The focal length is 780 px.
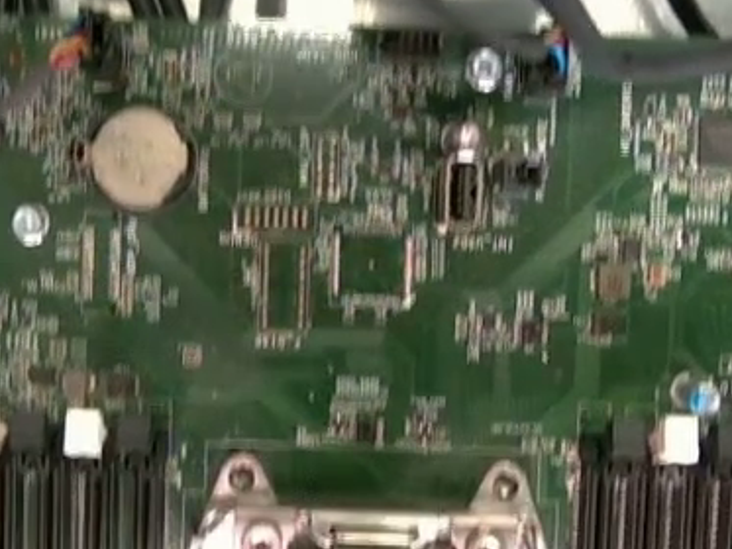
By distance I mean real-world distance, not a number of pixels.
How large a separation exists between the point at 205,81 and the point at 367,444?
0.084 m

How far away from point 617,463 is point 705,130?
7.3cm

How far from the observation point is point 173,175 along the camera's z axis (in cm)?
15.6

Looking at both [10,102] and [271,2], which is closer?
[10,102]

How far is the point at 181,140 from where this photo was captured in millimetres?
156

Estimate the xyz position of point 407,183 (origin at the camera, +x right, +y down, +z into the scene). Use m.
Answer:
(0.009, -0.019, 0.165)

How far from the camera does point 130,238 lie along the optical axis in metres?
0.162

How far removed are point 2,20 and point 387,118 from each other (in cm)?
8.4

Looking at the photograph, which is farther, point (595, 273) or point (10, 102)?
point (595, 273)

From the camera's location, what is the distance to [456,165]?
0.155 m

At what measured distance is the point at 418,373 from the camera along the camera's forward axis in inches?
6.54

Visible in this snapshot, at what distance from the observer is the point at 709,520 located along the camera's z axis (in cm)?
16.6

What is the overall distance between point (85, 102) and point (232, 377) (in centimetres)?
6.6

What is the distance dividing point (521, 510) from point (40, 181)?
0.123 m

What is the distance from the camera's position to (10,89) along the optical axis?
0.523 feet

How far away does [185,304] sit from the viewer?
0.534 feet

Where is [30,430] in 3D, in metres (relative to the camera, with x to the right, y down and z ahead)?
(-0.064, 0.030, 0.145)

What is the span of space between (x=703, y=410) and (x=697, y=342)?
0.050ft

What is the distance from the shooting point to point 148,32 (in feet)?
0.529

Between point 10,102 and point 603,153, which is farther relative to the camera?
point 603,153

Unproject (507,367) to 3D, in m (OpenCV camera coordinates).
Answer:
(0.030, 0.020, 0.167)
